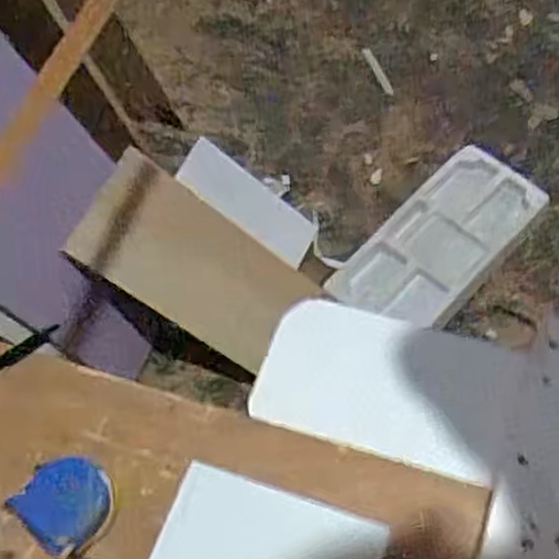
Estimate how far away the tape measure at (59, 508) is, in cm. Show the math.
Edge pixels: (104, 469), (34, 540)
True span ≈ 7.5 cm
Apparent span = sqrt((104 - 34)^2 + (540 - 469)^2) = 100 px
Focal length ≈ 740 px
Depth = focal length * true span / apparent span = 740 * 7.5 / 100 = 55.5 cm
